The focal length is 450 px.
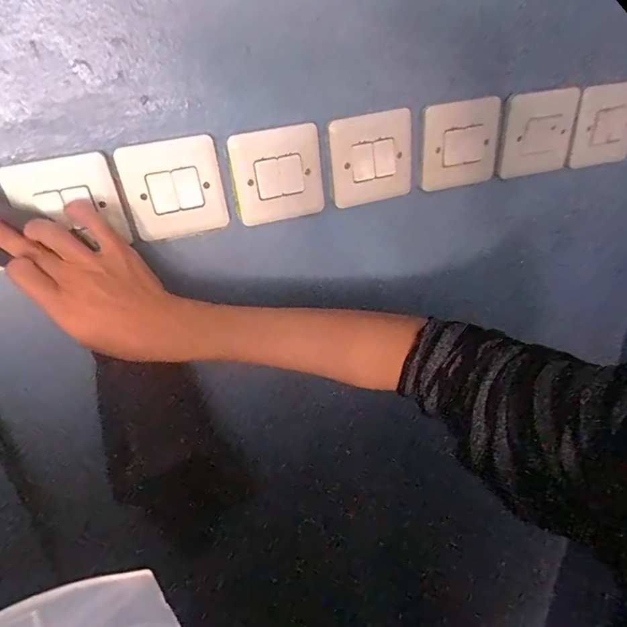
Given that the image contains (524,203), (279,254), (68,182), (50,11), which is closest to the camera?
(50,11)

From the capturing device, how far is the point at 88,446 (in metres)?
0.47

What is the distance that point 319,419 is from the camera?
41.0 cm

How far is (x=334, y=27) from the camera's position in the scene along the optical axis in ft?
1.15

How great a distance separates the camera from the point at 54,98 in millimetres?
336

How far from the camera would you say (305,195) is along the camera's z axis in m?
0.41

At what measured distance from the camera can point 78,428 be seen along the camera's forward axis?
18.43 inches

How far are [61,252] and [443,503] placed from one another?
35.4 centimetres

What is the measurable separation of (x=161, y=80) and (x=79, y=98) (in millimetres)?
62

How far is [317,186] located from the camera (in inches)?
16.32

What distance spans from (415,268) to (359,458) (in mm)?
273

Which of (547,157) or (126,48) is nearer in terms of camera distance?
(126,48)

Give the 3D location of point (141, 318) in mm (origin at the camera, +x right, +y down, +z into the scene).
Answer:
(-135, 4, 351)

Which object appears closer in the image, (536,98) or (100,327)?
(100,327)

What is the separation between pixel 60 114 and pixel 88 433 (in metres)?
0.31

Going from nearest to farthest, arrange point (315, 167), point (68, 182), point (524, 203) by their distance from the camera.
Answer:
point (68, 182) < point (315, 167) < point (524, 203)

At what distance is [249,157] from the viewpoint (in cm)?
38.4

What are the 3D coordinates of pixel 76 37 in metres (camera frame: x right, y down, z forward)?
(-0.171, -0.199, 0.324)

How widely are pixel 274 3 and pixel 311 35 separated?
0.122 feet

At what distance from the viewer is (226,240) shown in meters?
0.42

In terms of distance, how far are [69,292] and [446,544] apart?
34.6 cm

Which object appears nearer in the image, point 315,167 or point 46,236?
point 46,236

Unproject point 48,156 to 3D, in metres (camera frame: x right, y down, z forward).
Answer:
(-0.207, -0.123, 0.351)
